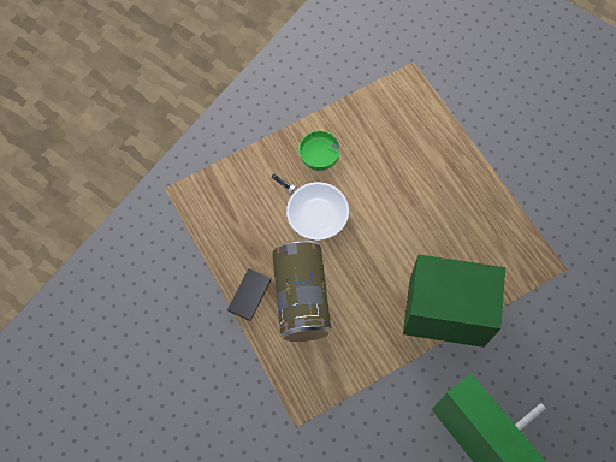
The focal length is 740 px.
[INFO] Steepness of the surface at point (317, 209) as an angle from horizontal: 0 deg
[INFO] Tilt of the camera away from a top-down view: 21 deg
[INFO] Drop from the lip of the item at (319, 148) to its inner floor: 1.5 cm
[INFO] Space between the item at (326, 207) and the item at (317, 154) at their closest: 2.3 cm
